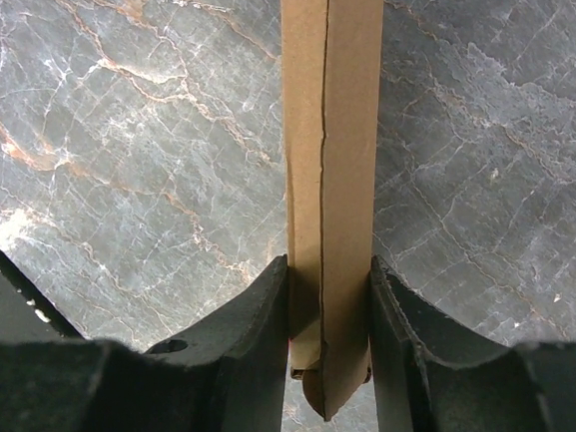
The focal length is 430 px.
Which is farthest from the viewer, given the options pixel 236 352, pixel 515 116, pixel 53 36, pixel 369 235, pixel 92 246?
pixel 92 246

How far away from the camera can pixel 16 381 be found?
0.113ft

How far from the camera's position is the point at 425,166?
0.197 meters

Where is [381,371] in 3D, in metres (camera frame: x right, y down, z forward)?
(0.025, 0.040, 0.110)

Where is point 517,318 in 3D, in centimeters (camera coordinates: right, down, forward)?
(11.8, 5.3, 20.9)

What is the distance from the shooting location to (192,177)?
0.215m

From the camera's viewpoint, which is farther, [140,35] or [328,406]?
[140,35]

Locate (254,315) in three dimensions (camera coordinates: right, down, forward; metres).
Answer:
(-0.007, 0.021, 0.093)

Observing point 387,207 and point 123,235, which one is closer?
point 387,207

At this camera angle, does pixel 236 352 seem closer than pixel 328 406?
Yes

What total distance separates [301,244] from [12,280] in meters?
0.191

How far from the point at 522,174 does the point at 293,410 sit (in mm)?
173

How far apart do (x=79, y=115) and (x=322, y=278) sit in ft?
0.513

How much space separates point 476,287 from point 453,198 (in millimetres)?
48

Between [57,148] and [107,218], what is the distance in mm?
41

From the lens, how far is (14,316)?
0.248 m

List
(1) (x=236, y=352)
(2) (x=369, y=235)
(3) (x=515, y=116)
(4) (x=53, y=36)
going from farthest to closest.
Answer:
(4) (x=53, y=36) > (3) (x=515, y=116) > (2) (x=369, y=235) > (1) (x=236, y=352)

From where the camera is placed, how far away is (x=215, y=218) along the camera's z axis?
8.59 inches

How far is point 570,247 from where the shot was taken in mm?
197

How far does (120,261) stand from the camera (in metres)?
0.231

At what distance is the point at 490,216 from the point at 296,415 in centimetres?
15.0

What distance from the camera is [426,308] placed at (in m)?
0.093

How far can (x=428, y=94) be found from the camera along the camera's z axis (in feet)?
0.622
